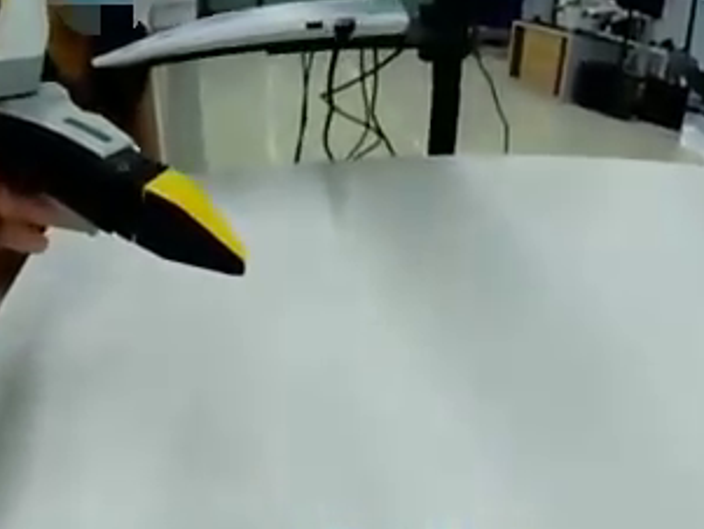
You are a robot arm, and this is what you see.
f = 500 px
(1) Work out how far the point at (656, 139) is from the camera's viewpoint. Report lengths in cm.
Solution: Its depth is about 388.1 cm.
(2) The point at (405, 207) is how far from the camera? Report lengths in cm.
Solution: 40.5 cm from the camera.
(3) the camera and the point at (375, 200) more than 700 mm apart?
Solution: No.
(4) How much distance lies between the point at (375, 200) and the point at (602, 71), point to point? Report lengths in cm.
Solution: I get 493.9 cm.
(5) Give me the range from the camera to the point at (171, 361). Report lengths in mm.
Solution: The point at (171, 361) sits about 243 mm away.
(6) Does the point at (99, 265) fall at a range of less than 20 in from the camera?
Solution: Yes.
